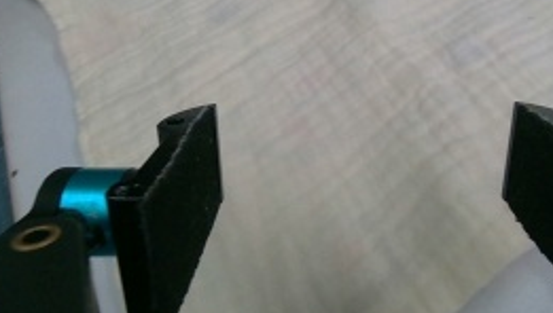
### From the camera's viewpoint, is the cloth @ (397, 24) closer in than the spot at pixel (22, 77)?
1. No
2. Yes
2

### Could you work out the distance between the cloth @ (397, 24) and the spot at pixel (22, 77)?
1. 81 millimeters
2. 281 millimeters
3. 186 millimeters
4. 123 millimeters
3

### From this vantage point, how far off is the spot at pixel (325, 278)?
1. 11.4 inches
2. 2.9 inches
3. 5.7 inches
3

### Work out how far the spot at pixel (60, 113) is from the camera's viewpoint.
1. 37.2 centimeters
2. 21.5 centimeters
2

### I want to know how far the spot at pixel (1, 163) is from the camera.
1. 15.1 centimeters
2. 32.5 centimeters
2

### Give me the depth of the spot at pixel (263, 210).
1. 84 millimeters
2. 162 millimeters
2

